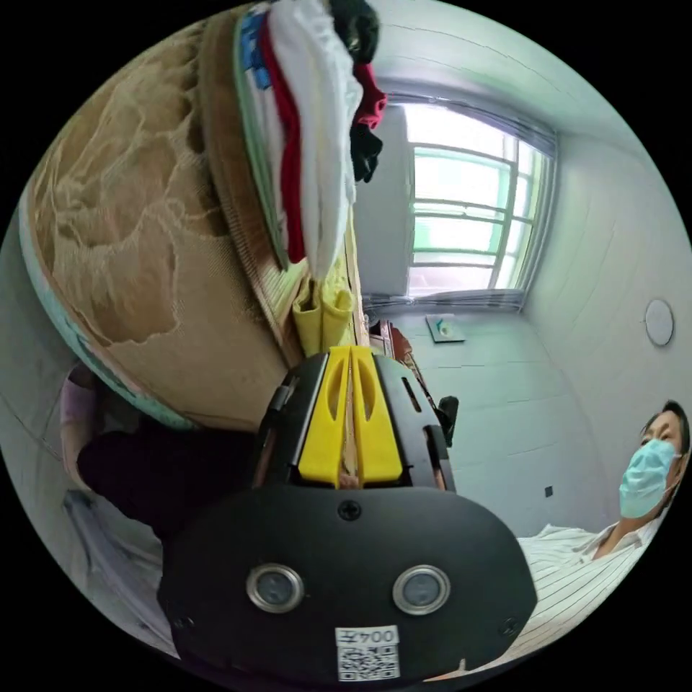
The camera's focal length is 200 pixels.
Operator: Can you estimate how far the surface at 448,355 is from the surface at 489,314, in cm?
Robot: 141.2 cm
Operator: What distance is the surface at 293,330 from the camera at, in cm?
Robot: 22.6 cm
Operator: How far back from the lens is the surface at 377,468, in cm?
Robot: 6.2 cm
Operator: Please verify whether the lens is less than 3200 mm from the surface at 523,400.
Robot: Yes
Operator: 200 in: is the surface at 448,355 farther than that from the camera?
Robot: No
